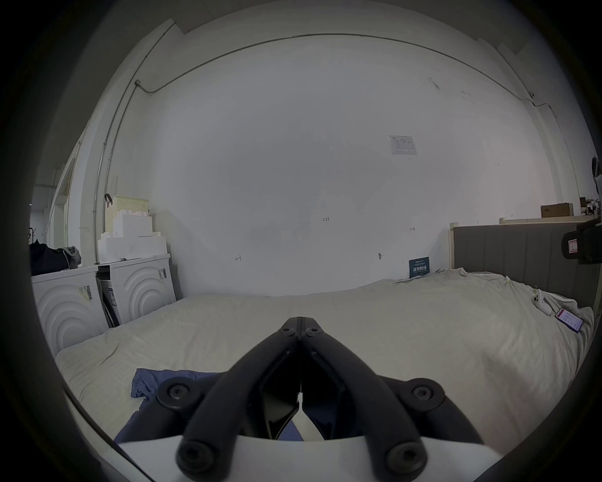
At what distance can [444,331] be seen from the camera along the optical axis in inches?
15.82

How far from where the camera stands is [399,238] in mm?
1105

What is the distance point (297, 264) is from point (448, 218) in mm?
1213

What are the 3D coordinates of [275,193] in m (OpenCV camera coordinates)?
(-0.177, -0.327, 1.172)

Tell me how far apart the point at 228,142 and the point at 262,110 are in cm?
37.6

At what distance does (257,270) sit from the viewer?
3.943ft

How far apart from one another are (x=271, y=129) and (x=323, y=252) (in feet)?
3.219

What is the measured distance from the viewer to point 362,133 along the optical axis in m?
1.097

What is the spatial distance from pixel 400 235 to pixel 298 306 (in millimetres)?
824

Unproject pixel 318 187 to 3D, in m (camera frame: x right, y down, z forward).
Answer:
(0.114, -0.362, 1.144)

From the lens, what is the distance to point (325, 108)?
3.640ft

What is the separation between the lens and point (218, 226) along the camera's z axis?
1.223m

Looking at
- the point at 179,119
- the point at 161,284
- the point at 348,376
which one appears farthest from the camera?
the point at 179,119

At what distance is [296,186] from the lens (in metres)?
1.157

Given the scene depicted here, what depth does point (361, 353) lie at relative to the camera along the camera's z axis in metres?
0.430

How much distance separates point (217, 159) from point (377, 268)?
1.432 metres

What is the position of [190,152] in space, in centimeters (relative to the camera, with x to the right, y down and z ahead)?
(-96.9, -77.9, 122.3)

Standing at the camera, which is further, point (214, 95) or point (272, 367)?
point (214, 95)

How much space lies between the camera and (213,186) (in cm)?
121.4

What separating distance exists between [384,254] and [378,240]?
0.103 metres

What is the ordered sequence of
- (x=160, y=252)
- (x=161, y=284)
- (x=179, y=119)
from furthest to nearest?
(x=179, y=119)
(x=160, y=252)
(x=161, y=284)

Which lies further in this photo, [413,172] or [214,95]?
[214,95]

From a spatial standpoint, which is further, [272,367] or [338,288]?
[338,288]
